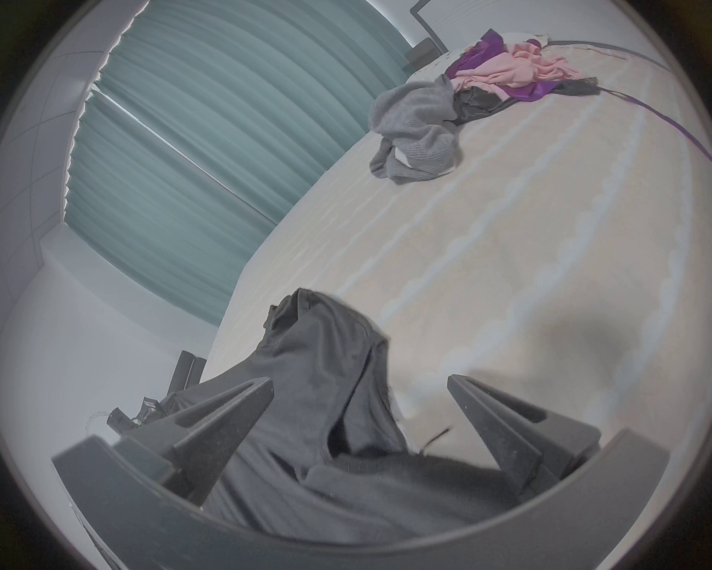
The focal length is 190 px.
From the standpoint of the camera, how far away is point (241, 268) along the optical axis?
1.693m

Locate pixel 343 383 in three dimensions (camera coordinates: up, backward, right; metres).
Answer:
(-0.084, -0.154, -0.010)

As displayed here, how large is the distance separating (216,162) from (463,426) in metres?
1.761

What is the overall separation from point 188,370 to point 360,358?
2.418m

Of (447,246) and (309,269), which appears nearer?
(447,246)

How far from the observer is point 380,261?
8.74 inches

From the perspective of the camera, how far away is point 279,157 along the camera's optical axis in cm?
116.5

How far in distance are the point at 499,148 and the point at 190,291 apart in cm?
255.1

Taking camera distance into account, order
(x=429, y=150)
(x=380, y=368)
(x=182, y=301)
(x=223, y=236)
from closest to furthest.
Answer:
(x=380, y=368) < (x=429, y=150) < (x=223, y=236) < (x=182, y=301)

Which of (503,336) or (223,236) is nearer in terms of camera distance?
(503,336)

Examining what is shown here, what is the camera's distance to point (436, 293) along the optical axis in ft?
0.492

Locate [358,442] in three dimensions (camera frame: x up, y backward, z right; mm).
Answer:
(-110, -112, 2)

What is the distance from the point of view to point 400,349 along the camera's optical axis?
147 millimetres

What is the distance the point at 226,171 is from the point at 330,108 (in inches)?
34.44

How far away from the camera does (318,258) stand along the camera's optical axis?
0.353m

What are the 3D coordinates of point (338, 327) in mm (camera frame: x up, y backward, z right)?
(-43, -194, -17)

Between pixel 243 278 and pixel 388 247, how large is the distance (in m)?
1.097

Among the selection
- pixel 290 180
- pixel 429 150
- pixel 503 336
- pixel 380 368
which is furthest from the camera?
pixel 290 180

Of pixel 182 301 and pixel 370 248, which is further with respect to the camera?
pixel 182 301

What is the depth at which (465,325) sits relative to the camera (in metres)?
0.120

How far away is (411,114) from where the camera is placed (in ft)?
0.679

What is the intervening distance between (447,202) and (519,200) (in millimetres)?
79

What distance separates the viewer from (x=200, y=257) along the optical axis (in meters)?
1.525
